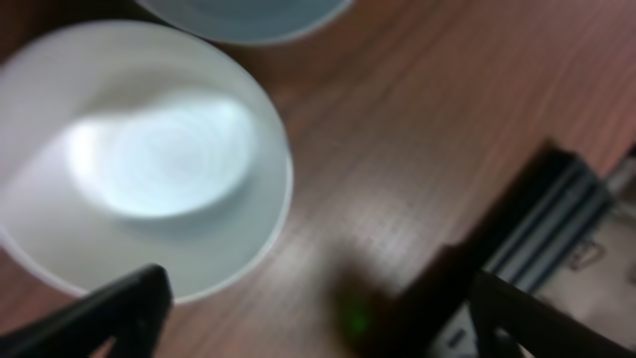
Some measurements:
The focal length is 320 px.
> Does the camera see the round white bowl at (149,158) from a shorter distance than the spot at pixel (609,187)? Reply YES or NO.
YES
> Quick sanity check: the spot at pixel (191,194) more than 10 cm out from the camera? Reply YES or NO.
YES
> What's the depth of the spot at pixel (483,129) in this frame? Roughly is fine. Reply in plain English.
Seen from the camera, the spot at pixel (483,129) lies at a depth of 21 cm.
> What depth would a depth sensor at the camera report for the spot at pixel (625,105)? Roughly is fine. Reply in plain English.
The spot at pixel (625,105) lies at roughly 23 cm from the camera.
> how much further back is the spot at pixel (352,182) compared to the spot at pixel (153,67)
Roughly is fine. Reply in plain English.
The depth of the spot at pixel (352,182) minus the depth of the spot at pixel (153,67) comes out to 4 cm.
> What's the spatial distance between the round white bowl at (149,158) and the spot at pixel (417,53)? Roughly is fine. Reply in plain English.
Measured in 3D, the distance from the round white bowl at (149,158) to the spot at pixel (417,53) is 16 cm.
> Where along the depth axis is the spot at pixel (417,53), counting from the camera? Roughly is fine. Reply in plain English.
The picture puts the spot at pixel (417,53) at a depth of 19 cm.
